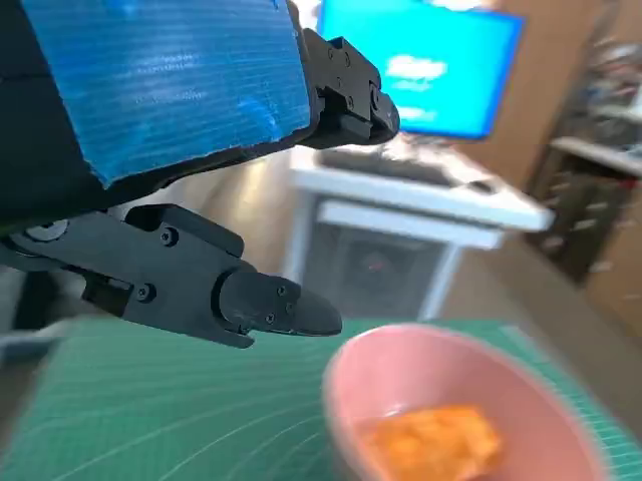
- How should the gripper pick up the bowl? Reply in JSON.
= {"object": "bowl", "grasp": "pinch the rim", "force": "gentle", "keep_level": true}
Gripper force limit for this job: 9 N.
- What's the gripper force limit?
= 9 N
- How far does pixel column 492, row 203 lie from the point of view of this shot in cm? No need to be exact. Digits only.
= 105
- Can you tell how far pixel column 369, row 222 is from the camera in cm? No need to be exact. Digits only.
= 107
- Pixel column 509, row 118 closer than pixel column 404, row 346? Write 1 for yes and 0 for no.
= 0
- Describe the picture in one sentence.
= A black gripper with blue tape on it is above a green surface holding a pink bowl with something orange in it, with a blurry desk and a bright blue screen in the background.
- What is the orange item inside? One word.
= Bowl
